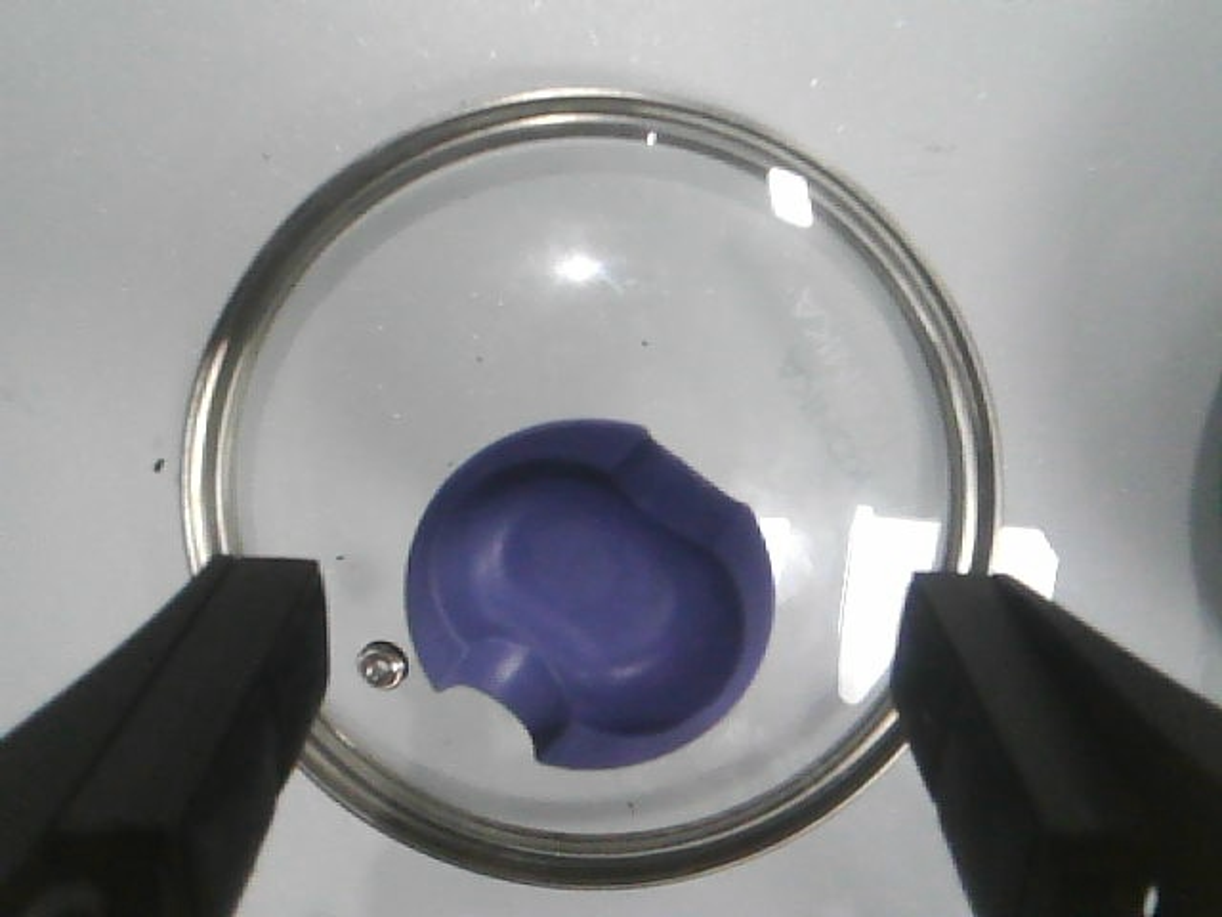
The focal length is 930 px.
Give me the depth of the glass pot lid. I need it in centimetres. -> ~20.6 cm
